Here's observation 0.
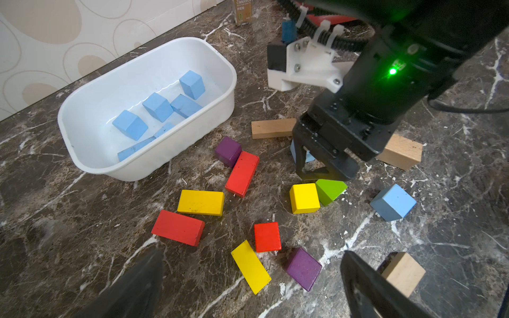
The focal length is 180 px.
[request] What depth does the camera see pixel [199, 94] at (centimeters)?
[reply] Depth: 34.0 centimetres.
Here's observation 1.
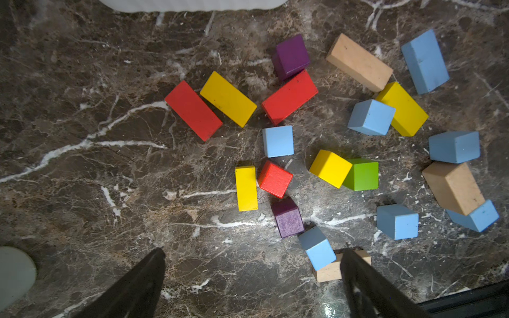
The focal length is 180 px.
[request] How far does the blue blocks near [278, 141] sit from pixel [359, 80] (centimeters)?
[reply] About 12.6 centimetres apart.
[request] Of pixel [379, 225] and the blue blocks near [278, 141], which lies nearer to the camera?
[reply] the blue blocks near [278, 141]
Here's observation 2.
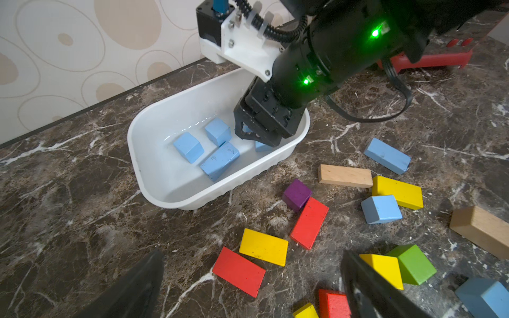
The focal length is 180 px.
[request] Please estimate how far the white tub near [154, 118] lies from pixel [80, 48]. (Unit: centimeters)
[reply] Just about 20.5 centimetres.
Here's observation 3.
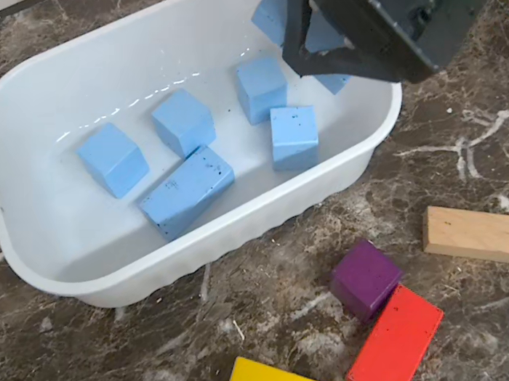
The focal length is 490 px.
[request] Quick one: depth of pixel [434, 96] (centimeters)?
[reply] Depth: 36.6 centimetres.
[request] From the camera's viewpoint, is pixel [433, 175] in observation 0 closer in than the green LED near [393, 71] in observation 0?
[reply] No.
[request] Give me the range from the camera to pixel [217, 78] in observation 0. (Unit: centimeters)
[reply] The depth is 33.2 centimetres.
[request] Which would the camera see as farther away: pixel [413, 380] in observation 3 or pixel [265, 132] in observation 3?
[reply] The more distant is pixel [265, 132] in observation 3.
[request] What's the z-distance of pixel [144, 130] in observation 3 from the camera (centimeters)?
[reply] Close to 36.4 centimetres.
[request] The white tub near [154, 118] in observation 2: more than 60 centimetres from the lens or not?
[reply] No.
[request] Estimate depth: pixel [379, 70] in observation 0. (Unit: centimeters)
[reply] Looks like 12.4 centimetres.
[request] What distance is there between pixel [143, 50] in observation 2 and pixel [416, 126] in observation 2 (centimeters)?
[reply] It comes to 55.7 centimetres.
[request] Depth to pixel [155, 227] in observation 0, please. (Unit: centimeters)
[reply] The depth is 23.0 centimetres.
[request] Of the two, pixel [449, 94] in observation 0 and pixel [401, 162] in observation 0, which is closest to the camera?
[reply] Pixel [401, 162] in observation 0 is nearer the lens.
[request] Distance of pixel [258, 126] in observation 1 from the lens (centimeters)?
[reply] 21.8 centimetres or so.
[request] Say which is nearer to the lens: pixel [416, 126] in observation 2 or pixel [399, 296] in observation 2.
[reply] I'd say pixel [399, 296] in observation 2.
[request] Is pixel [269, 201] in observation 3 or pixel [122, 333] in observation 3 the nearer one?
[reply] Pixel [269, 201] in observation 3 is nearer.
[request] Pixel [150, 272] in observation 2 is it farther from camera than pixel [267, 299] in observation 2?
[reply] No.
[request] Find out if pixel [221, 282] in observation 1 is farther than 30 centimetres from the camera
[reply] No.
